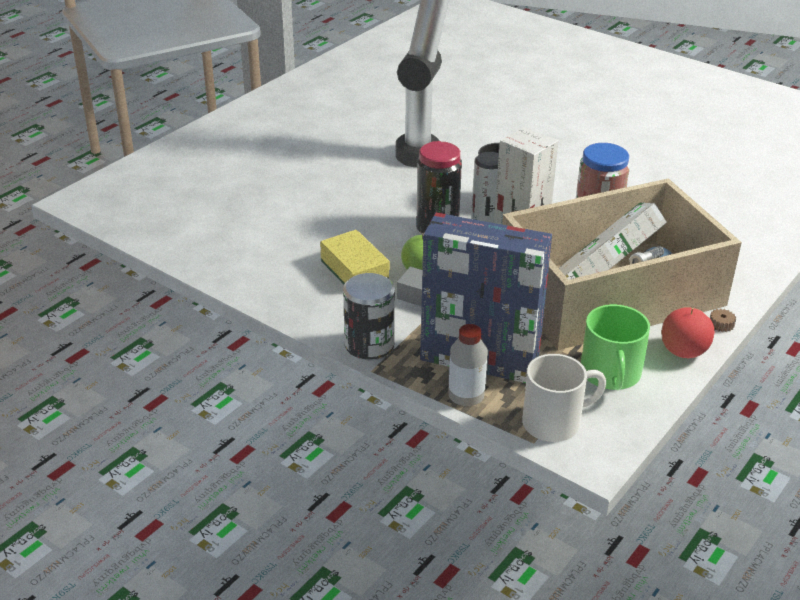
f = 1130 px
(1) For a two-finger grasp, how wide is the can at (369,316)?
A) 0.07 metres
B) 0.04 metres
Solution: A) 0.07 metres
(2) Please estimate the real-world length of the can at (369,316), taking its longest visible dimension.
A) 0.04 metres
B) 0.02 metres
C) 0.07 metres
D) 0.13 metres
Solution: D) 0.13 metres
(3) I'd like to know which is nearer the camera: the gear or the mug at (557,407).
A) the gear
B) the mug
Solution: B) the mug
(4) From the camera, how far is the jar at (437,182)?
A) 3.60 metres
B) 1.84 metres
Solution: B) 1.84 metres
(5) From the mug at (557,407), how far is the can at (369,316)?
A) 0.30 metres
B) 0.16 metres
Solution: A) 0.30 metres
